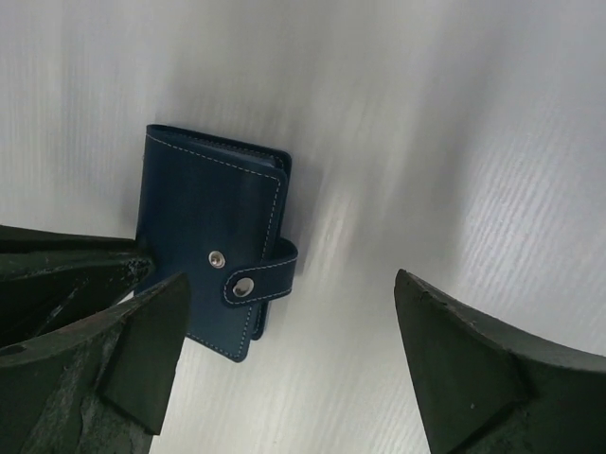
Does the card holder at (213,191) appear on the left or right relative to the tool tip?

left

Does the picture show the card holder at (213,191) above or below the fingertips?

above

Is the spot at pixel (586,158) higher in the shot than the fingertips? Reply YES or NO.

YES

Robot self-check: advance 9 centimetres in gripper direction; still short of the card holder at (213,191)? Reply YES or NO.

NO

